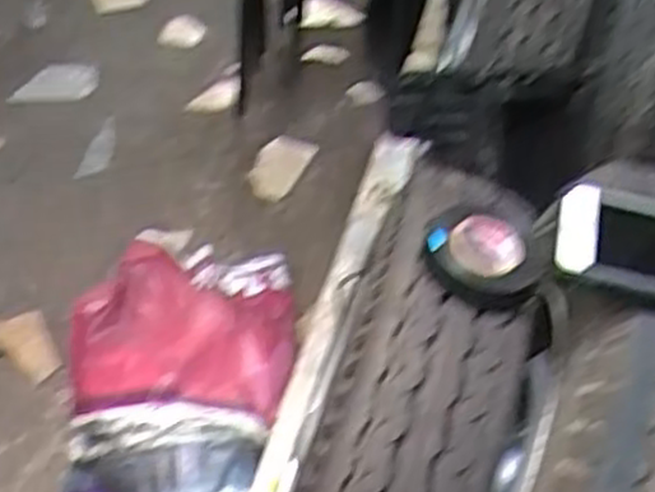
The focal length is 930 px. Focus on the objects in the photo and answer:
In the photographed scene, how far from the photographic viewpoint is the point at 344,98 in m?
2.258

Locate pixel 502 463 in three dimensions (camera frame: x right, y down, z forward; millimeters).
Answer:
(120, 149, 629)

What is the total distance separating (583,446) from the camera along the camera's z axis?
46.4cm

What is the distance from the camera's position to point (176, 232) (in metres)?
1.932

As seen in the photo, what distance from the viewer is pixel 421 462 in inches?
20.28

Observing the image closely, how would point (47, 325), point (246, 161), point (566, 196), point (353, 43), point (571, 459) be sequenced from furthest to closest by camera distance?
1. point (353, 43)
2. point (246, 161)
3. point (47, 325)
4. point (566, 196)
5. point (571, 459)

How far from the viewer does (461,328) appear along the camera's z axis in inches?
21.78

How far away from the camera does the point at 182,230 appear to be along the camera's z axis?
1.938 metres

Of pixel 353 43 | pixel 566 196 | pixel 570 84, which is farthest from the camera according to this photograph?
pixel 353 43

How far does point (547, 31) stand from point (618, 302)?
510 mm

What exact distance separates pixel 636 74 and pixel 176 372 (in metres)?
0.852

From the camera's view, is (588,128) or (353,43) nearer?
(588,128)

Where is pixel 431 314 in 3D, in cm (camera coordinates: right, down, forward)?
(6.3, 4.2, 56.5)

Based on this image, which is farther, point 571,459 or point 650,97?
point 650,97

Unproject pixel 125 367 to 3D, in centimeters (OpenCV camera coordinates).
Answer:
(-32.1, 19.3, 146.3)

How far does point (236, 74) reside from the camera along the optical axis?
2293 mm

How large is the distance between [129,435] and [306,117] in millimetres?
1044

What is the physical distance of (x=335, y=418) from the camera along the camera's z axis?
53.1 cm

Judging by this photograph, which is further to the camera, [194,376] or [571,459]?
[194,376]

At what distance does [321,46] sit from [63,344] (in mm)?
1106

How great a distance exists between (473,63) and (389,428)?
55.5 cm

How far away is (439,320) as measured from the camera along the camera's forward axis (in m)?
0.557

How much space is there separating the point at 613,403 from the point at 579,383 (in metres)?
0.039
